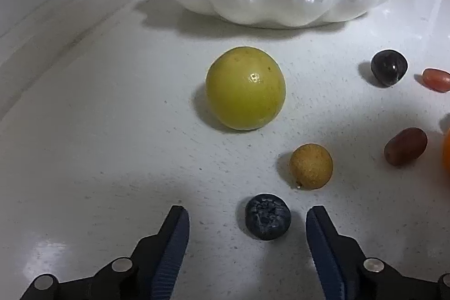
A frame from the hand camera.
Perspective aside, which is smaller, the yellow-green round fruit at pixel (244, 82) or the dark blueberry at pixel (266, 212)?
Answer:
the dark blueberry
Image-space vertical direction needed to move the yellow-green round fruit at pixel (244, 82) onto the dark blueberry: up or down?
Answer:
down
